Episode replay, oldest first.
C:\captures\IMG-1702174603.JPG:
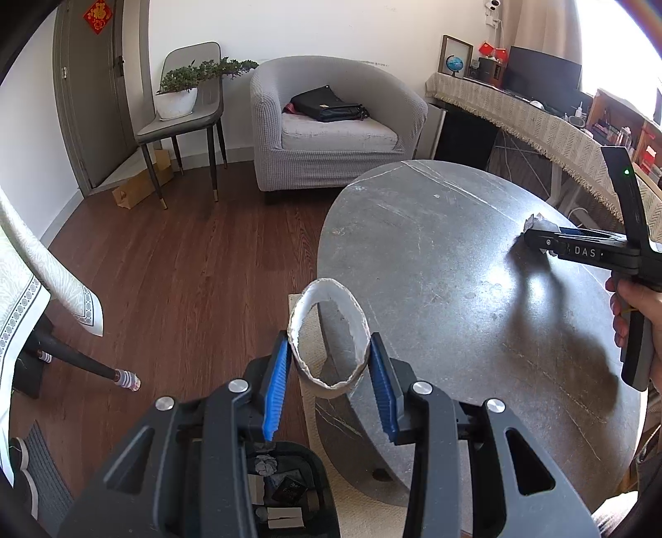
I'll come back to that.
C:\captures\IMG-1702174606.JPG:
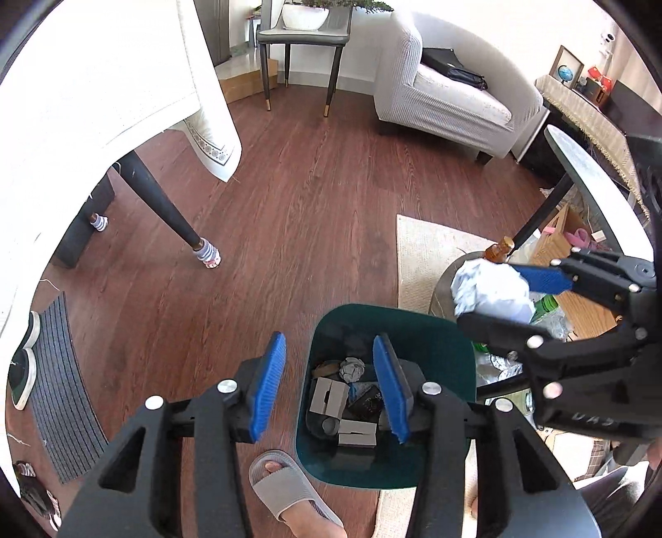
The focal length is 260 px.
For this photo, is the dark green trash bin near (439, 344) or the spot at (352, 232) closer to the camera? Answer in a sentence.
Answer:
Of the dark green trash bin near (439, 344) and the spot at (352, 232), the one in front from the camera's view is the dark green trash bin near (439, 344).
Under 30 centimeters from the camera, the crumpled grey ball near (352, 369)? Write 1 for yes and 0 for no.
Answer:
0
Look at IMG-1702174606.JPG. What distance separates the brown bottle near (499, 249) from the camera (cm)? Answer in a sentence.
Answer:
The distance from the camera to the brown bottle near (499, 249) is 47.0 centimeters.
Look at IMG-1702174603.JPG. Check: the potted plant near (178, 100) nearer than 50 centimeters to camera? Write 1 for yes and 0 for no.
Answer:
0
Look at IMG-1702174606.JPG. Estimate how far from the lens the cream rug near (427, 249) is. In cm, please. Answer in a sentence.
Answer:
The camera is separated from the cream rug near (427, 249) by 72.9 centimeters.
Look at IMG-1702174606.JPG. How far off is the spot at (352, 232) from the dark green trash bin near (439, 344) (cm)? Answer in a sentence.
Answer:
The spot at (352, 232) lies at a distance from the dark green trash bin near (439, 344) of about 45.4 centimeters.
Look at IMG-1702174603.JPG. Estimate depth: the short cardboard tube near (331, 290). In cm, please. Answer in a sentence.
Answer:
Seen from the camera, the short cardboard tube near (331, 290) lies at a depth of 13.3 centimeters.
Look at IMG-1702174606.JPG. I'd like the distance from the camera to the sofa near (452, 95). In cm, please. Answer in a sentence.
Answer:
The camera sees the sofa near (452, 95) at a depth of 73.5 centimeters.
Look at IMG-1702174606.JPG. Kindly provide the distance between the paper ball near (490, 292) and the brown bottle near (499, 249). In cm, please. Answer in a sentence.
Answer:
Between the paper ball near (490, 292) and the brown bottle near (499, 249), the distance is 47.3 centimeters.
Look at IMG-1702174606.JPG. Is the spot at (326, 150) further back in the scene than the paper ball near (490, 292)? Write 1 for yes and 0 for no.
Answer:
1
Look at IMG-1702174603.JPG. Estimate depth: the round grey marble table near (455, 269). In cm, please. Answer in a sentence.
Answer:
Relative to the camera, the round grey marble table near (455, 269) sits at a depth of 18.3 centimeters.
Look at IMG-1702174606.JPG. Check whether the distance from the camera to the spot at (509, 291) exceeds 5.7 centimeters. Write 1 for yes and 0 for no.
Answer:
1
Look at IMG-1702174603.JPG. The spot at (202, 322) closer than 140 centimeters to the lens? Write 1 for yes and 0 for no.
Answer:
1
